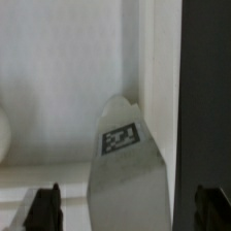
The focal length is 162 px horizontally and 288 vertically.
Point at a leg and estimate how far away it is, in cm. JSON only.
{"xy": [129, 175], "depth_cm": 6.5}
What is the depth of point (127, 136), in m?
0.09
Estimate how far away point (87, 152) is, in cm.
15.5
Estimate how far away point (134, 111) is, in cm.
11.8
